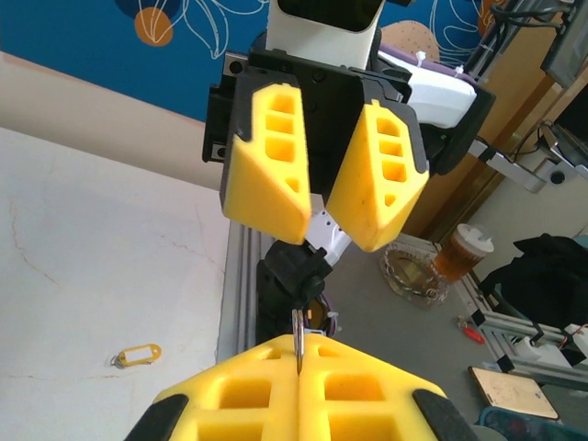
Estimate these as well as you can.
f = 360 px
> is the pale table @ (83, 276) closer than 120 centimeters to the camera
yes
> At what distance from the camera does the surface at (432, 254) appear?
about 92.2 centimeters
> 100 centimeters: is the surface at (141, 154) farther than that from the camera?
no
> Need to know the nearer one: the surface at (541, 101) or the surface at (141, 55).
the surface at (141, 55)
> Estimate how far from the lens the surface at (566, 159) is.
about 48.1 centimeters
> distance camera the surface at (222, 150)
about 19.1 centimeters
